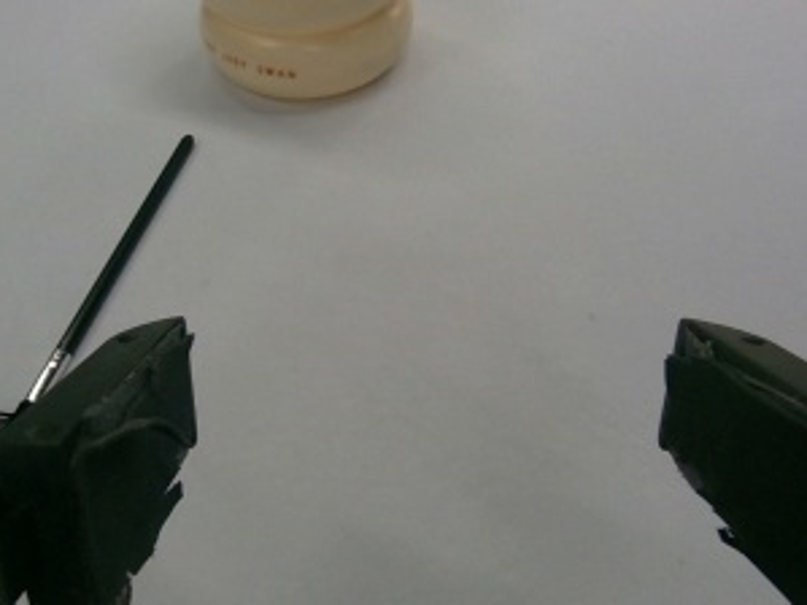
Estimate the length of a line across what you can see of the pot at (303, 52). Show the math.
Real span ≈ 8.9 cm
Edges: (209, 51), (403, 51)
Apparent span = 403 - 209 = 194 px
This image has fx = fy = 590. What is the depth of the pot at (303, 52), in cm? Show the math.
Distance from the camera = focal length × real span / apparent span = 590 × 8.9 / 194 = 27.1 cm
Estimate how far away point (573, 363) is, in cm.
19.7
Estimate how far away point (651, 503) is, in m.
0.172
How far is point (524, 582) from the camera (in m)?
0.161
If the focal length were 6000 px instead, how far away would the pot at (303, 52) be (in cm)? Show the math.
Distance from the camera = focal length × real span / apparent span = 6000 × 8.9 / 194 = 275.3 cm
